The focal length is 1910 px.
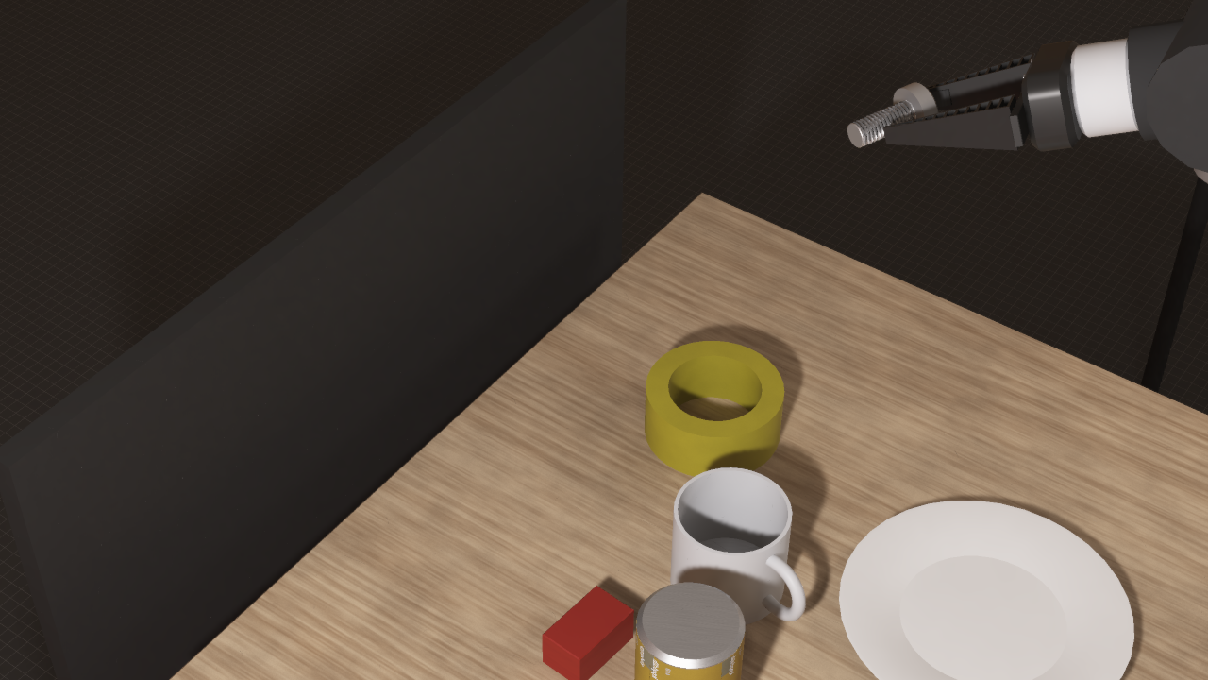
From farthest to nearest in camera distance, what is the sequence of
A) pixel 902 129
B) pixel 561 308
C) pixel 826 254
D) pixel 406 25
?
1. pixel 406 25
2. pixel 561 308
3. pixel 826 254
4. pixel 902 129

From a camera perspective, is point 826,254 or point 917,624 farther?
point 826,254

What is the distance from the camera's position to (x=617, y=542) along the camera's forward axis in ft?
4.889

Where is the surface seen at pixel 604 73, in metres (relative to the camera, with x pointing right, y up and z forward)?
(0.000, 0.247, 1.768)

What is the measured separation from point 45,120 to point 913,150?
1558mm

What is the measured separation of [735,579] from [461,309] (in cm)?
44.9

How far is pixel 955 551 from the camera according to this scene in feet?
4.853

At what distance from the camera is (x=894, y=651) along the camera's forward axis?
140.2 centimetres

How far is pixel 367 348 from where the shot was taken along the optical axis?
5.320 feet

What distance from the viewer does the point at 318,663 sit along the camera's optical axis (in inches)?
55.20

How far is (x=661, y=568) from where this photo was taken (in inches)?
57.93

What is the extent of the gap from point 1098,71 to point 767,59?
2315 mm

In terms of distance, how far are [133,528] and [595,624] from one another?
36.1cm

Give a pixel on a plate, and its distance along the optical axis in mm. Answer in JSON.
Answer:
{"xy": [983, 599], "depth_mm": 1446}

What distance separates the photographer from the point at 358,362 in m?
1.618

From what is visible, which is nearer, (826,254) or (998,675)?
(998,675)

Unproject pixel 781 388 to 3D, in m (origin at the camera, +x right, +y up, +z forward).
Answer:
(0.144, -0.039, 1.549)

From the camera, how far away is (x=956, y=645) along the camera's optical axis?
1.414 meters
